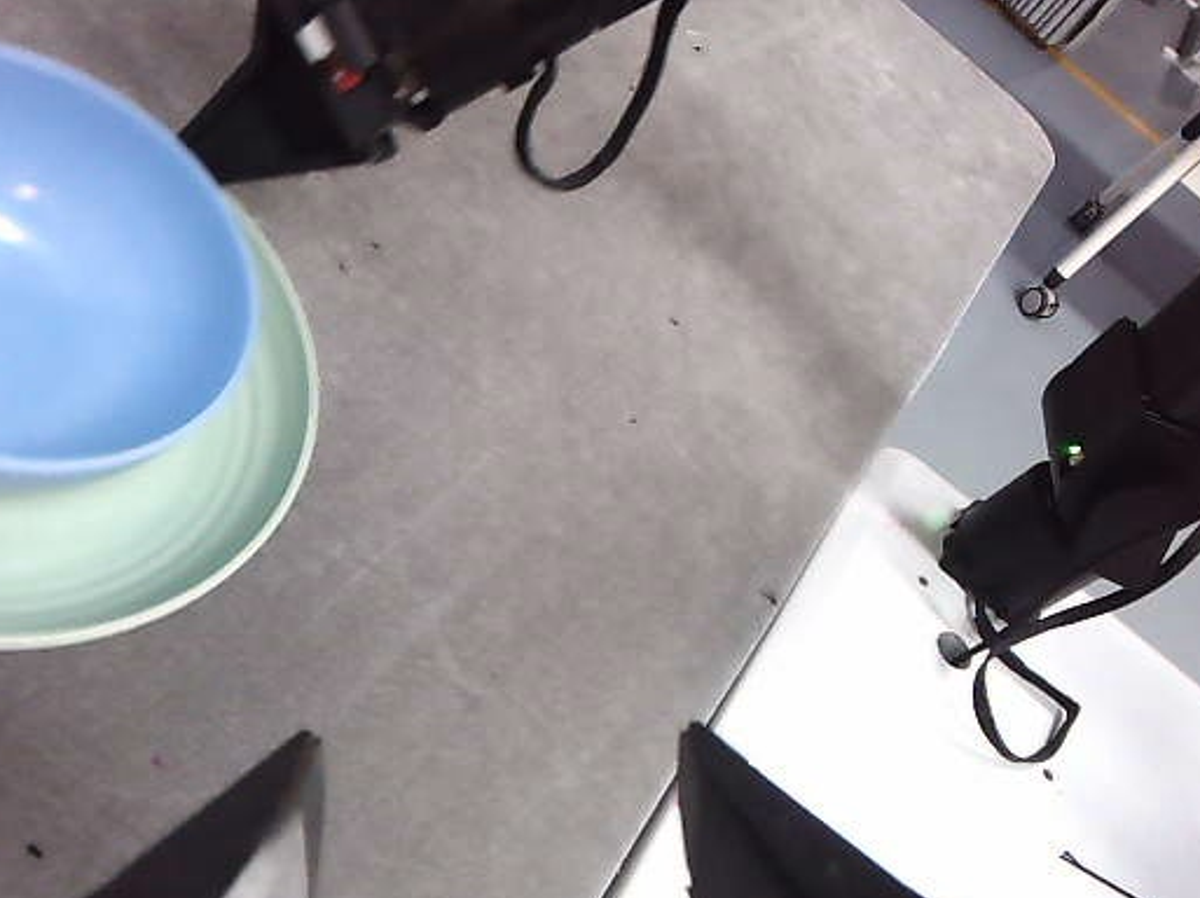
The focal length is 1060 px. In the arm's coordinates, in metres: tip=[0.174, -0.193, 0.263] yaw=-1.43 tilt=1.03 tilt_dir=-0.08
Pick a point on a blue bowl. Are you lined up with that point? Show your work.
Blue bowl: at (1, 281)
Where the gripper would land if it went straight down: below the image
Gap right in the image ≈ -0.115 m
Gap up in the image ≈ 0.219 m
Image right, in the arm's axes = (cos(yaw), sin(yaw)) = (cos(-1.43), sin(-1.43)) = (0.140, -0.990)
Image up, in the arm's axes = (-sin(yaw), cos(yaw)) = (0.990, 0.140)
Move = gap right * image right + gap up * image up = -0.115 * (0.140, -0.990) + 0.219 * (0.990, 0.140) = (0.201, 0.145) m
Goal = tip + move = (0.174, -0.193) + (0.201, 0.145) = (0.375, -0.048) m
Length of the move = sqrt(0.201^2 + 0.145^2) = 0.248 m
Lined up (within 0.02 m)? 0.248 >= 0.02, so no
